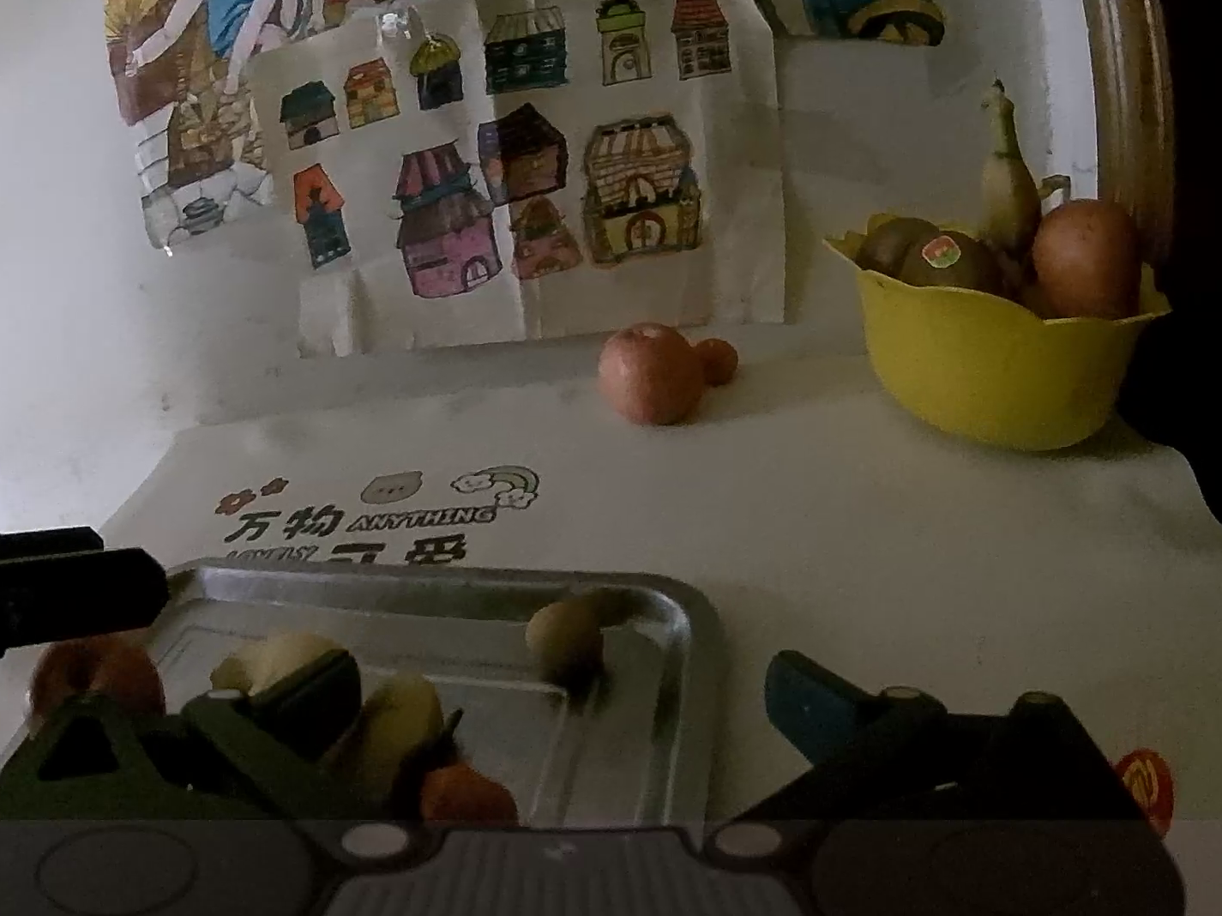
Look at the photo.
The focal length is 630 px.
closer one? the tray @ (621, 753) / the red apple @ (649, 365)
I'd say the tray.
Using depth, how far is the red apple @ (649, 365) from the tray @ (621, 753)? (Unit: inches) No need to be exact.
Close to 9 inches.
